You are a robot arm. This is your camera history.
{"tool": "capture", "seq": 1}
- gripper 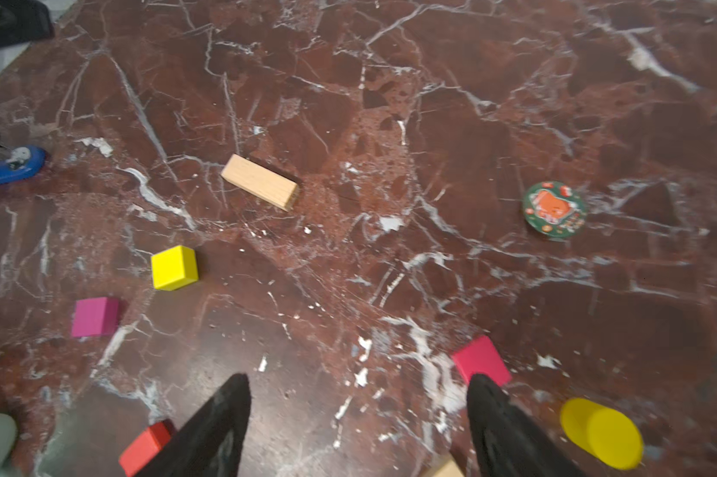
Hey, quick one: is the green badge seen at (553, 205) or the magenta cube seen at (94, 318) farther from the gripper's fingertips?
The magenta cube.
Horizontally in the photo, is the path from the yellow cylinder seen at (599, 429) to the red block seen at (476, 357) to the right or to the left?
Left.
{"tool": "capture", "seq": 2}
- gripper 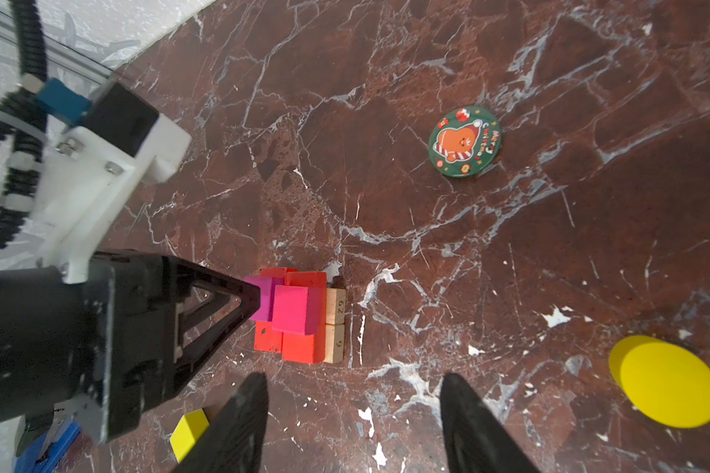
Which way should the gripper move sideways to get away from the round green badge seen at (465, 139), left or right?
Left.
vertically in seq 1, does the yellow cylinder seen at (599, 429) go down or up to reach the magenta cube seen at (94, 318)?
Up.
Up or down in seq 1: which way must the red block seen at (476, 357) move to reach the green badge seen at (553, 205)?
Up.
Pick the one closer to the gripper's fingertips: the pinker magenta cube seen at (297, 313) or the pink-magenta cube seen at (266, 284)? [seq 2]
The pinker magenta cube.
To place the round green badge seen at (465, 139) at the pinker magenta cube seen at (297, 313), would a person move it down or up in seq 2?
Down.
